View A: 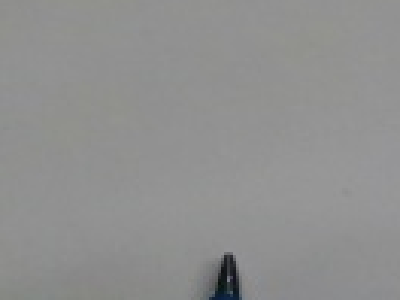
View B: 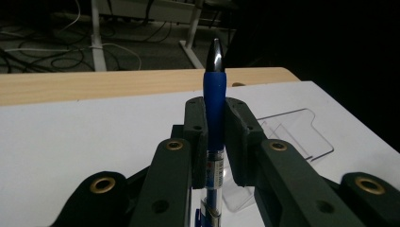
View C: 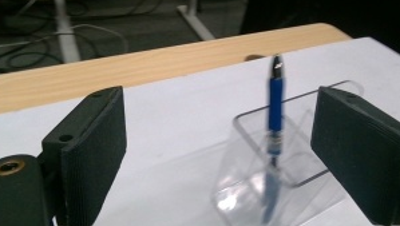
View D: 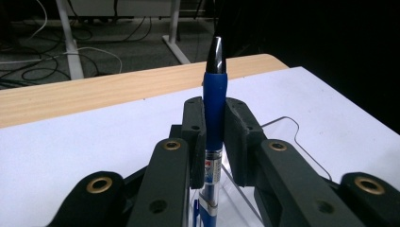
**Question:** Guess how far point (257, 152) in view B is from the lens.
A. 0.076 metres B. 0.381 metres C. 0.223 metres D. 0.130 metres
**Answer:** A. 0.076 metres

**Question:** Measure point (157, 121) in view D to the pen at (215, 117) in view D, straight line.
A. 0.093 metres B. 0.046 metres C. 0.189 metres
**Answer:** C. 0.189 metres

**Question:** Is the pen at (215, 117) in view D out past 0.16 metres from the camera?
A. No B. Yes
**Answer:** A. No

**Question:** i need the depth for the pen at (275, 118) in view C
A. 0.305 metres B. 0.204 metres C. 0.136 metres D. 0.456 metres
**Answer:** B. 0.204 metres

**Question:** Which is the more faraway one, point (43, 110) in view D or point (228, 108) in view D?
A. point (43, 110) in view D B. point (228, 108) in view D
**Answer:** A. point (43, 110) in view D

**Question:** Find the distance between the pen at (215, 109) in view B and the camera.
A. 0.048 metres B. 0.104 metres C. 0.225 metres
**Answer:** B. 0.104 metres

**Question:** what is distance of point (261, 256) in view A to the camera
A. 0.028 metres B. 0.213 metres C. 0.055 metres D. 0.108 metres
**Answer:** B. 0.213 metres

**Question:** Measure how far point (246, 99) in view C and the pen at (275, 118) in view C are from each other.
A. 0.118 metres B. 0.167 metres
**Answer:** B. 0.167 metres

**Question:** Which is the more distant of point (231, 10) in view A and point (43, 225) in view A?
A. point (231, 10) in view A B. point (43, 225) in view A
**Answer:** A. point (231, 10) in view A

